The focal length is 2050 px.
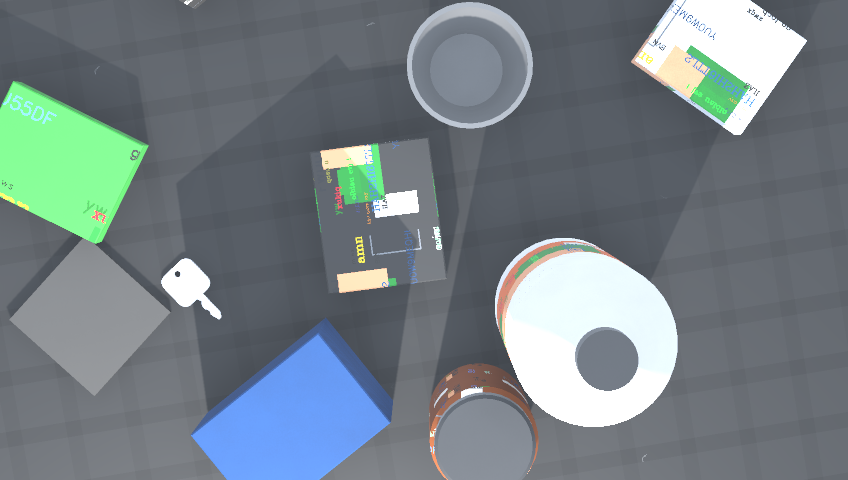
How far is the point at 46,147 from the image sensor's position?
127.9 centimetres

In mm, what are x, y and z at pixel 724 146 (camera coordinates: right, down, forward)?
(191, -60, 1306)

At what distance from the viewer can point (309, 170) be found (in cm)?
130.6

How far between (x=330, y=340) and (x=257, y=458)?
8.4cm

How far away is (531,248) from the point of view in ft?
4.231

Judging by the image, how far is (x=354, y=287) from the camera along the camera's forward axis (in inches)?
50.42

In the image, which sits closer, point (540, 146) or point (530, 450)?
point (530, 450)

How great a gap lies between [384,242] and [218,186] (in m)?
0.115

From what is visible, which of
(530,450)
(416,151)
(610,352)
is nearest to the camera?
(610,352)

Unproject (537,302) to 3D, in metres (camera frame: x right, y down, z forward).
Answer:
(0.059, 0.033, 1.067)

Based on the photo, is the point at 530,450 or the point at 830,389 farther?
the point at 830,389

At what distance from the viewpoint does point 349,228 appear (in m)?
1.279

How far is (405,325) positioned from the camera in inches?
51.64

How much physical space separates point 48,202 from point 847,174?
0.505 meters

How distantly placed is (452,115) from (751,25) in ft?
0.653

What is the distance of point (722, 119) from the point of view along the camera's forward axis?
1.278 metres

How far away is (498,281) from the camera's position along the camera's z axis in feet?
4.299

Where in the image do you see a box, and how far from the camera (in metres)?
(297, 413), 1.215 metres
